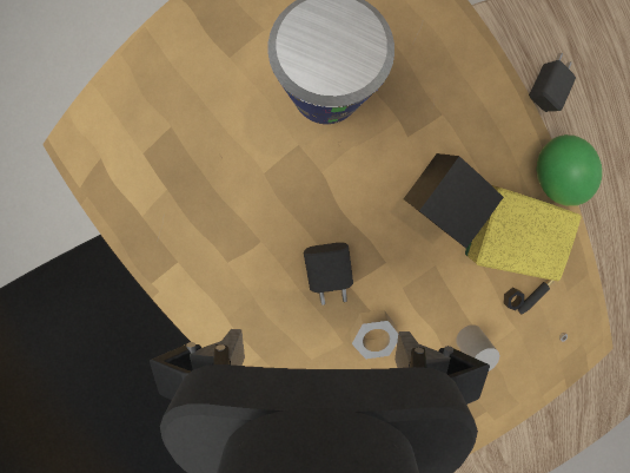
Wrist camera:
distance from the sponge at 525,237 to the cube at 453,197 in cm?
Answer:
about 9.2 centimeters
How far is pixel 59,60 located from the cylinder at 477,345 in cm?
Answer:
about 168.3 centimeters
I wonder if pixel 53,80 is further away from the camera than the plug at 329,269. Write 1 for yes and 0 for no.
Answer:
1
